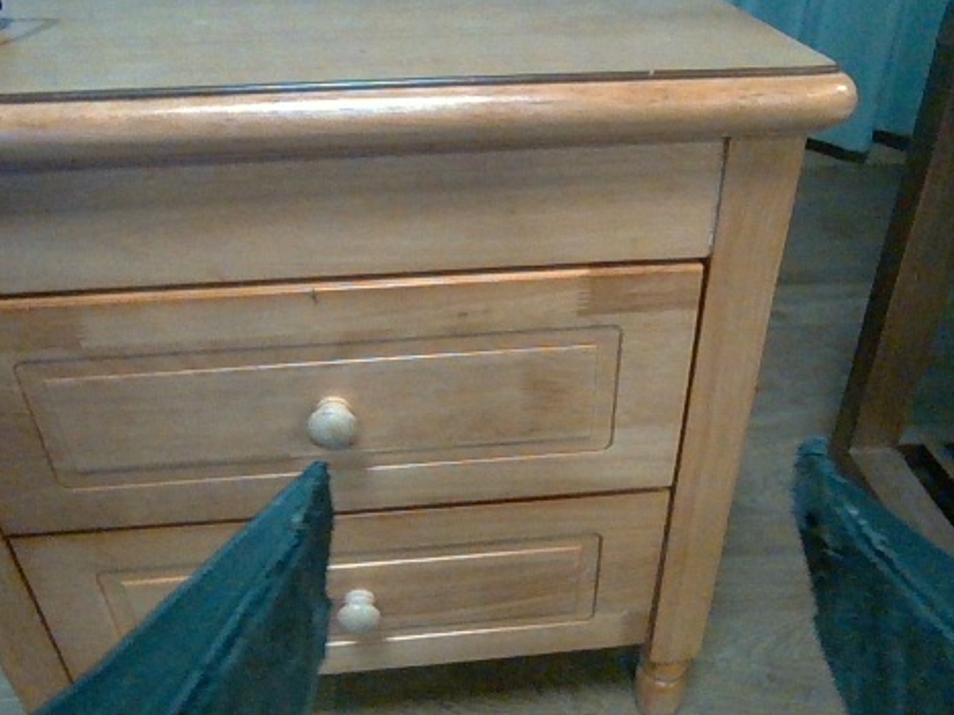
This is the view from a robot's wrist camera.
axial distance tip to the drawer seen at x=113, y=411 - 26 centimeters
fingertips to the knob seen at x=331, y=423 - 33 centimeters
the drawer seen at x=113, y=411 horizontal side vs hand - Left
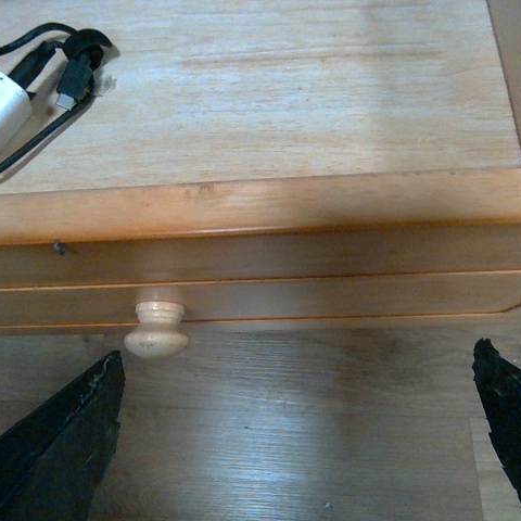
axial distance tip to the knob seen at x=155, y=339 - 5 centimeters
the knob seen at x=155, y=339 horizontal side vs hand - Left
